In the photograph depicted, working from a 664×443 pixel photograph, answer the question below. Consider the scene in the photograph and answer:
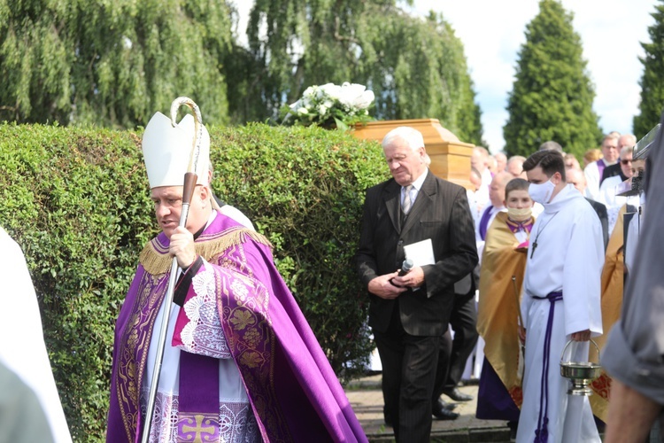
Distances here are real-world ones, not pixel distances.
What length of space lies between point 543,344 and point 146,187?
2.85 metres

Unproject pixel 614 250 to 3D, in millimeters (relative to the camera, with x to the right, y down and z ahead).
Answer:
(1999, 203, 6379)

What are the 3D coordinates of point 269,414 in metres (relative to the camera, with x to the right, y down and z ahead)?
(-0.28, 0.87, 4.07)

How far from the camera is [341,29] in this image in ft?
76.0

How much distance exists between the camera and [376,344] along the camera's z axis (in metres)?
6.27

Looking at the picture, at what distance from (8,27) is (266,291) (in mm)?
14729

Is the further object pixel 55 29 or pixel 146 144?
pixel 55 29

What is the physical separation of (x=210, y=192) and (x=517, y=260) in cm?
336

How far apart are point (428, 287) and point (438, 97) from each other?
18.1 meters

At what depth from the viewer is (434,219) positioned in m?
6.03

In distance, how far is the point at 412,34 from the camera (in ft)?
75.8

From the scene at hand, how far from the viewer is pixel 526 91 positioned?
47.4 metres

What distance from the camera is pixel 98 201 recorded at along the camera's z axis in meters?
5.36

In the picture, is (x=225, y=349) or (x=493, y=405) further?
(x=493, y=405)

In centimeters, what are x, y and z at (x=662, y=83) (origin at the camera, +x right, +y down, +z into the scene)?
(1302, -542, 3553)

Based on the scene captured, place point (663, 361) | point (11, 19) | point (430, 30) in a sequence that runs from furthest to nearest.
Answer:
point (430, 30) > point (11, 19) > point (663, 361)

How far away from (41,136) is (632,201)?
3.59 metres

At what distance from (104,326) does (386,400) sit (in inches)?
81.7

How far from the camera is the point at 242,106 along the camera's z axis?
2311 cm

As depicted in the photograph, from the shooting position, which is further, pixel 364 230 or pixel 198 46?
pixel 198 46

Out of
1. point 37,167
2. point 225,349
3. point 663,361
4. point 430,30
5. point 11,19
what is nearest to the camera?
point 663,361

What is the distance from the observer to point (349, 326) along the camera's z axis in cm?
638

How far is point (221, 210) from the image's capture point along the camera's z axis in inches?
184
